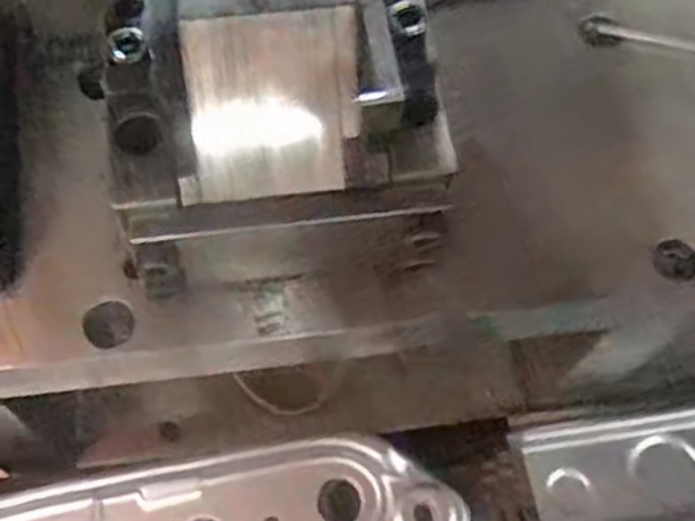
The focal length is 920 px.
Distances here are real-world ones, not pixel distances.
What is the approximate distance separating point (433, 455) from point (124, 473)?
188 millimetres

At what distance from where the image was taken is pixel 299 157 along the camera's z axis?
33.9 cm

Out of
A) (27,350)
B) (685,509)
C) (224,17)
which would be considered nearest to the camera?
(224,17)

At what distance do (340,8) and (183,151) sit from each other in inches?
3.08

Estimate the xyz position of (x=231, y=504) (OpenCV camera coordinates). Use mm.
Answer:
(-63, 132, 499)

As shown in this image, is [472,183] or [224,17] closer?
[224,17]

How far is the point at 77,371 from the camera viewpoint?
37.6cm

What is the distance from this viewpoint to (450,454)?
57.3 cm

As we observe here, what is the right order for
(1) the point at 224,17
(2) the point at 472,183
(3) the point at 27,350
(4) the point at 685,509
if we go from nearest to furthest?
(1) the point at 224,17, (3) the point at 27,350, (2) the point at 472,183, (4) the point at 685,509

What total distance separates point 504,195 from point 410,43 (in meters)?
0.10

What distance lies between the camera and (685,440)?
0.54m

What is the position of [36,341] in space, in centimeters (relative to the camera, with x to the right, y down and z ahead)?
(-12.8, 3.3, 37.2)

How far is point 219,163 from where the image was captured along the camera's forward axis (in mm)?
334

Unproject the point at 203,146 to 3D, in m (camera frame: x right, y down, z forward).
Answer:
(-0.053, -0.042, 0.332)

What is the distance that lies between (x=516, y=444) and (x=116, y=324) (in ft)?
0.91

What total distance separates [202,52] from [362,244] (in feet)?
0.37

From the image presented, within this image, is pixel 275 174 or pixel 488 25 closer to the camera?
pixel 275 174

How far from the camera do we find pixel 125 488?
1.628 ft

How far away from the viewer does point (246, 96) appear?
328 mm

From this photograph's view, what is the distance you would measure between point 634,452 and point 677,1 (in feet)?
0.83

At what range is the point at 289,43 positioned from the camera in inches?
12.75

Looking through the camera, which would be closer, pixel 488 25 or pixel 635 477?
pixel 488 25

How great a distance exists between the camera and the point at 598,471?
21.17 inches
